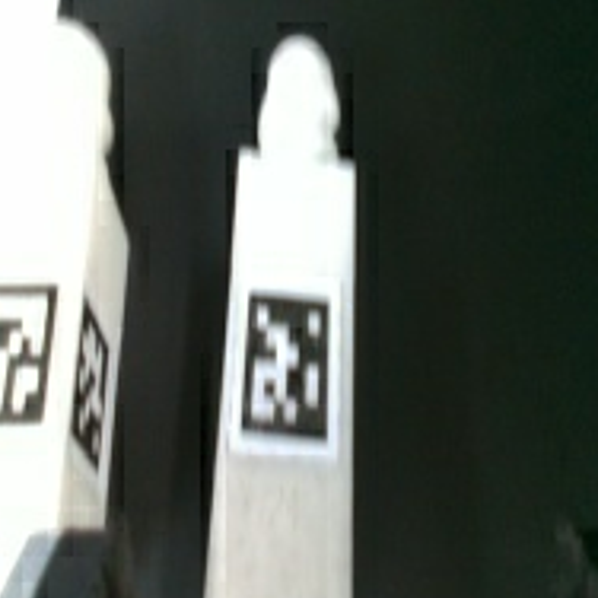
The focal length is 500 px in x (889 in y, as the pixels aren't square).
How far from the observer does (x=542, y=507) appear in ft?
0.450

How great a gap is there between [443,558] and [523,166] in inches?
2.97

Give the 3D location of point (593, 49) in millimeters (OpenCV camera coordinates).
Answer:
(100, -48, 169)

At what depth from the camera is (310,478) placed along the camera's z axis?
3.81 inches

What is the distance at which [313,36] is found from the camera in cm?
16.6

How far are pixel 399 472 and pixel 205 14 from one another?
0.103 meters

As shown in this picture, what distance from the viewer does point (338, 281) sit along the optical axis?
106 mm

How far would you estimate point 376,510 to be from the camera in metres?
0.135

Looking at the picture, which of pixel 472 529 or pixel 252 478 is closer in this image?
pixel 252 478

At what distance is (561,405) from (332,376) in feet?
0.265

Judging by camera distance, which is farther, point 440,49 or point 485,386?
point 440,49

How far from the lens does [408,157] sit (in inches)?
6.28

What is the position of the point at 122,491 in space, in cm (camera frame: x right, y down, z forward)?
(-4.7, 2.9, 13.4)

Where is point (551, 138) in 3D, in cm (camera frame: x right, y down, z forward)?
(8.2, -2.9, 16.2)

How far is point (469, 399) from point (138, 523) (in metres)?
0.093

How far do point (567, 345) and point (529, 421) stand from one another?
0.74 inches

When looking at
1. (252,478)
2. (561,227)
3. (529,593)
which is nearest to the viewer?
(252,478)

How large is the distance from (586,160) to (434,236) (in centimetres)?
5.3

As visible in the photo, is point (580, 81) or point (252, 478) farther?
point (580, 81)

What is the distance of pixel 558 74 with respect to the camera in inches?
6.57

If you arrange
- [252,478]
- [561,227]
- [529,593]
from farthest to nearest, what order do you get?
1. [561,227]
2. [529,593]
3. [252,478]

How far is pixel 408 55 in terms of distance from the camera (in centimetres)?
16.7

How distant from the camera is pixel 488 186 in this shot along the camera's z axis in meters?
0.158
